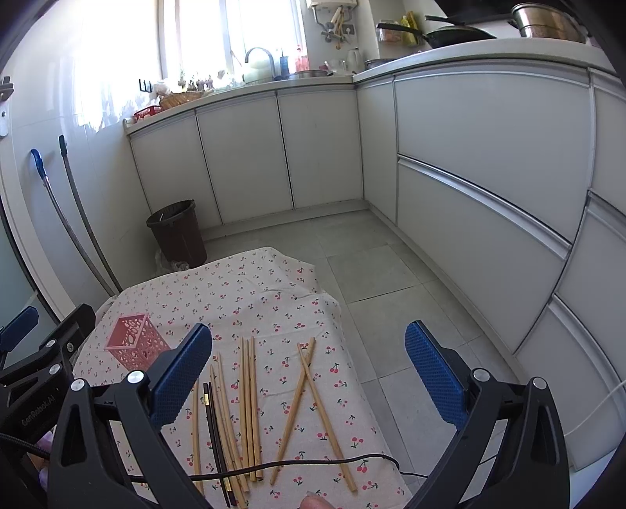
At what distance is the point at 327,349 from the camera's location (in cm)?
36.2

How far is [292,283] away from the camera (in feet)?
1.651

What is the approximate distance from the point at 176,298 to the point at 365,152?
3.590 ft

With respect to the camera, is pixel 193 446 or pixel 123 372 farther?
pixel 123 372

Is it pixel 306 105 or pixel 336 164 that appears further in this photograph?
pixel 336 164

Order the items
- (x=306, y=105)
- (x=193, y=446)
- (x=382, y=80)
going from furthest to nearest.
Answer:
(x=306, y=105), (x=382, y=80), (x=193, y=446)

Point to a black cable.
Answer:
[297,462]

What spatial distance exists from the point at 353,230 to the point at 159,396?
122.1 centimetres

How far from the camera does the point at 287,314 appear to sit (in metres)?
0.438

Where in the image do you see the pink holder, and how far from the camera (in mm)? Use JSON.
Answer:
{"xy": [137, 343], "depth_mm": 276}

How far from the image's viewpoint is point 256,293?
19.00 inches

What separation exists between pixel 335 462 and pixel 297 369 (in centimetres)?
15.7

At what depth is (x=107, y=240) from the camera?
0.737m

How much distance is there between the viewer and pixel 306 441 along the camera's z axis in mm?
239

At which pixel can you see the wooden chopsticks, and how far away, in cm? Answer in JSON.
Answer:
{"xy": [249, 399], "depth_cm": 29.3}

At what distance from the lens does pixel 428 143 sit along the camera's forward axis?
635mm

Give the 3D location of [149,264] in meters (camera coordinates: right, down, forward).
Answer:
(-0.827, 0.031, 1.056)

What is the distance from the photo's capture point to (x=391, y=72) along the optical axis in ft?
2.121

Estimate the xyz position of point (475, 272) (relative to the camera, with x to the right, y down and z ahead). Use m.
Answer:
(0.472, 0.038, 0.566)

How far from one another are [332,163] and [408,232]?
560 millimetres
